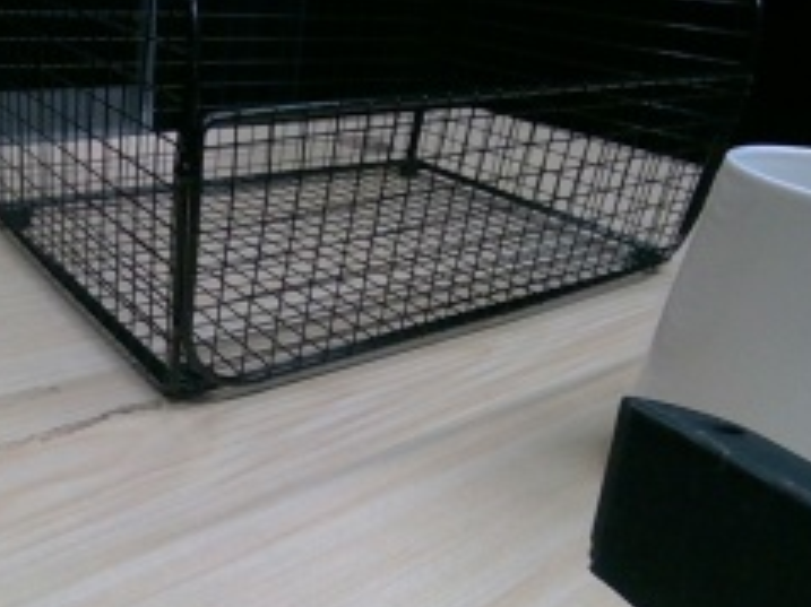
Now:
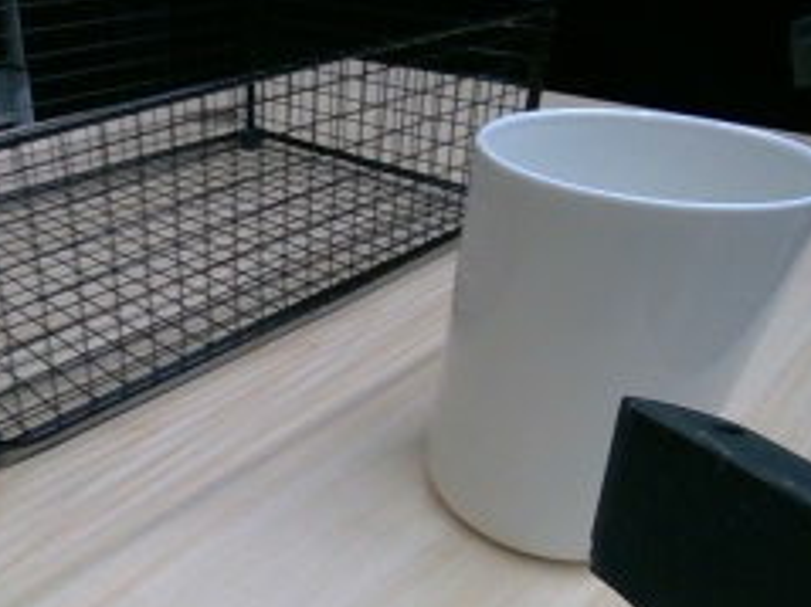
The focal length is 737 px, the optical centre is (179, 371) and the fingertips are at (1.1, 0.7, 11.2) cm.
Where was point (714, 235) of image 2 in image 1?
out of view
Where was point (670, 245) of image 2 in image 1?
out of view
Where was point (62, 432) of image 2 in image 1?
[269, 380]
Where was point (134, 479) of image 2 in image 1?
[336, 429]
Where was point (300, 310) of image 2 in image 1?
[476, 316]
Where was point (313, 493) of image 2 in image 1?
[499, 466]
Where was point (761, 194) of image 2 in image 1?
out of view
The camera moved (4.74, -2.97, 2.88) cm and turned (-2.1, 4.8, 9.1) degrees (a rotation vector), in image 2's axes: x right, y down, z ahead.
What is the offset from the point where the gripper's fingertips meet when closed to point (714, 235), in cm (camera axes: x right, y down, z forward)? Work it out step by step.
Same point in image 1: out of view, so can't triangulate
Depth ≈ 13.7 cm
Right of the camera ≈ 10.1 cm
Down from the camera ≈ -2.6 cm
Offset = (right, down, depth) − fingertips = (10.1, -2.6, 13.7) − (1.1, 0.7, 11.2) = (9.0, -3.3, 2.5) cm
Is that point where the fingertips would close? no
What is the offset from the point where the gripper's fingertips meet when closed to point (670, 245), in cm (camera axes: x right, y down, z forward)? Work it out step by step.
Same point in image 1: out of view, so can't triangulate
Depth ≈ 14.0 cm
Right of the camera = (x − centre x) × depth ÷ focal length = (670 − 179) × 14.0 ÷ 737 = 9.3 cm
Down from the camera = (y − centre y) × depth ÷ focal length = (245 − 371) × 14.0 ÷ 737 = -2.4 cm
Offset = (right, down, depth) − fingertips = (9.3, -2.4, 14.0) − (1.1, 0.7, 11.2) = (8.2, -3.1, 2.8) cm
Is that point where the fingertips would close? no
